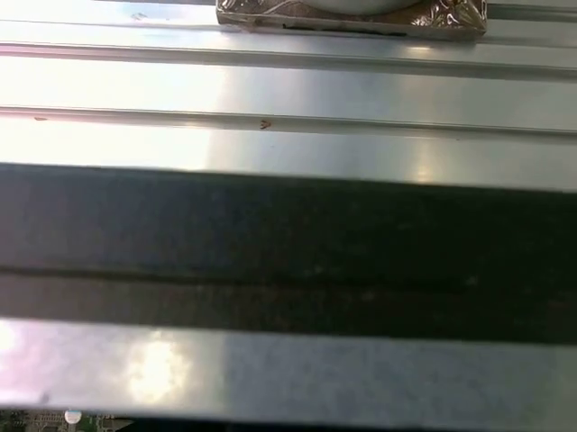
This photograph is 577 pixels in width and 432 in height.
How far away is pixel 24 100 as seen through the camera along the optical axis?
20.8cm

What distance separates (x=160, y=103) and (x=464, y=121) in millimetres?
180

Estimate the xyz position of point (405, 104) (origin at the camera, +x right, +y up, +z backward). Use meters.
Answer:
(0.071, 0.069, -0.212)

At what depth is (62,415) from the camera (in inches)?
6.55

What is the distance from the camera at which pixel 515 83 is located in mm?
214

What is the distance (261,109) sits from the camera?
21.1 cm

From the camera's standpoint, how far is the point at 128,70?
212mm

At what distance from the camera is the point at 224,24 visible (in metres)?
0.215

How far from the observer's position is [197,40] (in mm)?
214

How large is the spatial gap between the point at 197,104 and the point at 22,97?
0.103m

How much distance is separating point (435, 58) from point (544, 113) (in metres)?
0.072

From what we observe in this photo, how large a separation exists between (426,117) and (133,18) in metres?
0.187

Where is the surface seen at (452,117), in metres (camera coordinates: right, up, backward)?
(0.098, 0.061, -0.211)

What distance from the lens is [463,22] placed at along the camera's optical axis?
0.207m

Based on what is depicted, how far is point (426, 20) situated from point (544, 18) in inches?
3.15

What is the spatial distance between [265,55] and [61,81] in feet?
0.400

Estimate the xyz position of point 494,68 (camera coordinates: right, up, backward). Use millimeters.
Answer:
(126, 92, -214)

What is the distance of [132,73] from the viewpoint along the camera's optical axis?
212 millimetres
